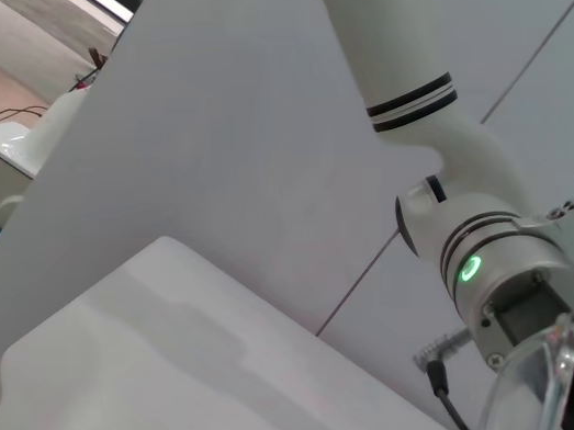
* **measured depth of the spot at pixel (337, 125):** 29 inches
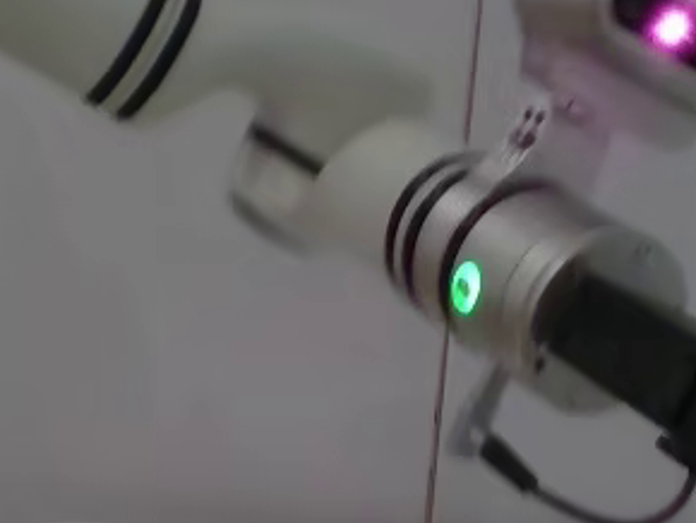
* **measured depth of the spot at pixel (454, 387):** 31 inches
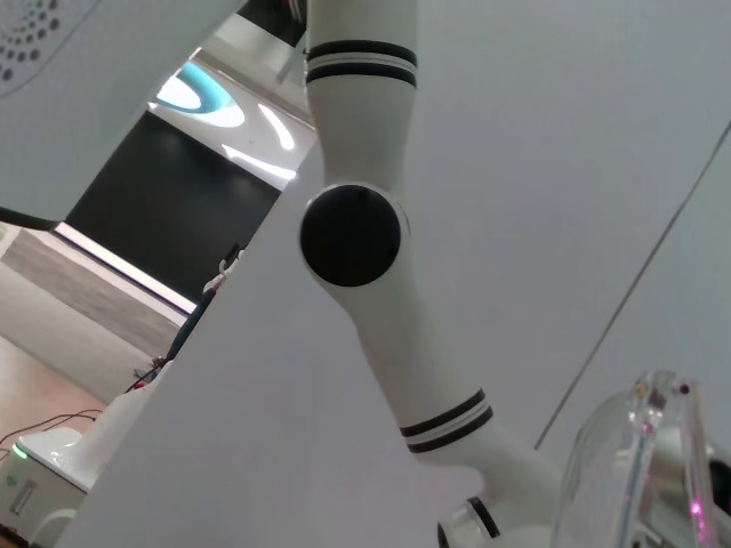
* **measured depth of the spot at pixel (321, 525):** 28 inches
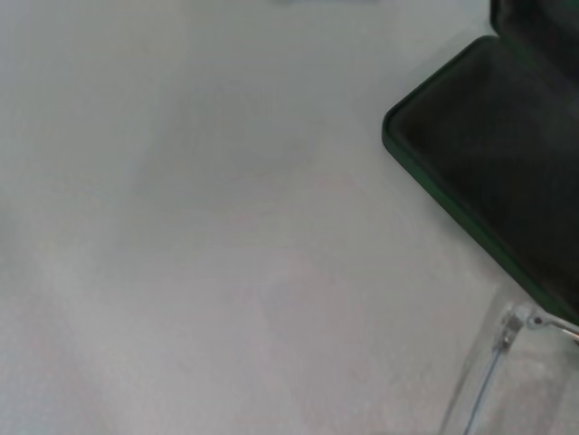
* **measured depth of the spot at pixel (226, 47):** 11 inches
